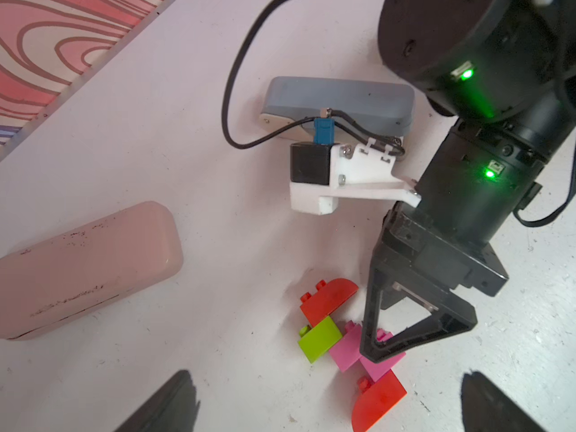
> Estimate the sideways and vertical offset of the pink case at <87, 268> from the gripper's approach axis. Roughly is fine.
left by 20 centimetres, then down by 7 centimetres
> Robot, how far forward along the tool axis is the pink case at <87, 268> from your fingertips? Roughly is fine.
approximately 15 centimetres
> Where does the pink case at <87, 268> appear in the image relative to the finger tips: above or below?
above
